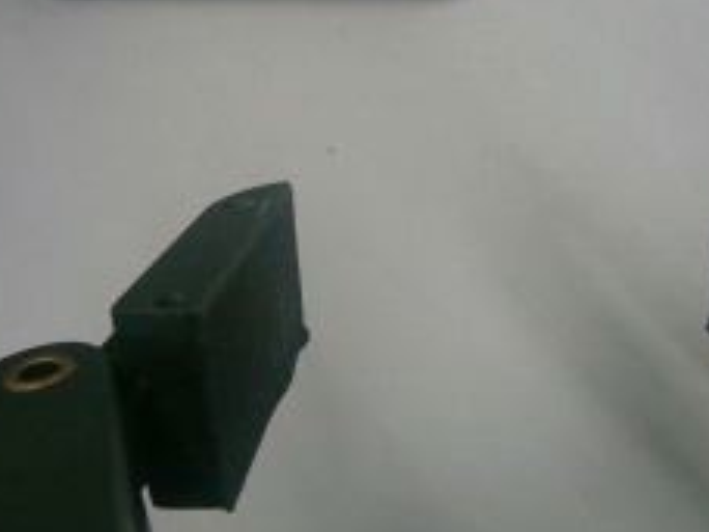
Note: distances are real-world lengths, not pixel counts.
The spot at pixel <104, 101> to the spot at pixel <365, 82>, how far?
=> Approx. 8.9 cm
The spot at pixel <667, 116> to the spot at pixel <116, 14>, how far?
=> Approx. 18.4 cm
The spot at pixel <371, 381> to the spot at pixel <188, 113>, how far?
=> Approx. 10.4 cm
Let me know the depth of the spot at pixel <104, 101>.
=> Approx. 22.7 cm
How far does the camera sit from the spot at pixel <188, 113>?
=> Approx. 21.2 cm
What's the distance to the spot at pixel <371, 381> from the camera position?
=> Approx. 16.0 cm
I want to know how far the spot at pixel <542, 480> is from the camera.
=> Approx. 13.8 cm
